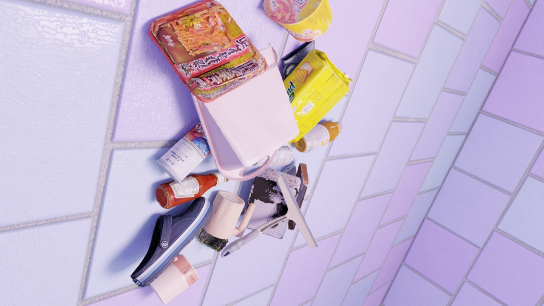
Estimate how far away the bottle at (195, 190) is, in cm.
93.8
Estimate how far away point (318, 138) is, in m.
1.18
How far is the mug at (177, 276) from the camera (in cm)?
100.8
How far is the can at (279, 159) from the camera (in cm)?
108.5
